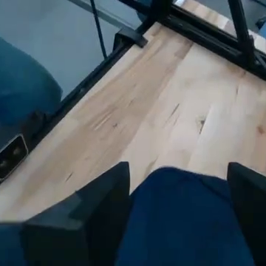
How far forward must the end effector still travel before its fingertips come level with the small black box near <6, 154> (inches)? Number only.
4.8
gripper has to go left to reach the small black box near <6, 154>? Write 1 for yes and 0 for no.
1
